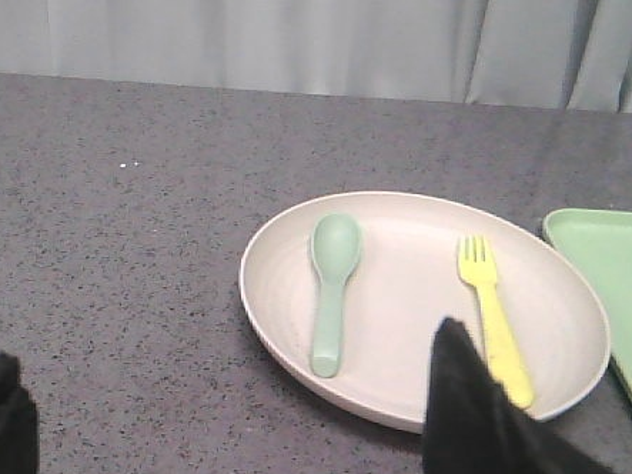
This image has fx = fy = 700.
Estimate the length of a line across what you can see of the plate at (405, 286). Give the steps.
Actual size ≈ 21.7 cm
Edges: (240, 268), (608, 360)
Size in the image = sqrt((608 - 240)^2 + (360 - 268)^2) = 379 px
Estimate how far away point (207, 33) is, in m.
0.71
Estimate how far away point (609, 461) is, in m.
0.37
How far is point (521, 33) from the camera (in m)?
0.70
